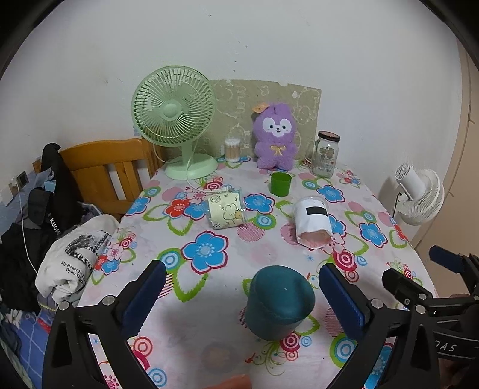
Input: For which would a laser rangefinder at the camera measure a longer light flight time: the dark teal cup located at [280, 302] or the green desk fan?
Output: the green desk fan
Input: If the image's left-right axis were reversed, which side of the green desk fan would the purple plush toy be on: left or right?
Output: left
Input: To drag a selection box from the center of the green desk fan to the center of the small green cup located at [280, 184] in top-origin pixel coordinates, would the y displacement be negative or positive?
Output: positive
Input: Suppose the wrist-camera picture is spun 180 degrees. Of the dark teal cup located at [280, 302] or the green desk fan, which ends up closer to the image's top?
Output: the dark teal cup
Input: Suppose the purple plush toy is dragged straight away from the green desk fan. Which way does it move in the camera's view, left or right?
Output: right
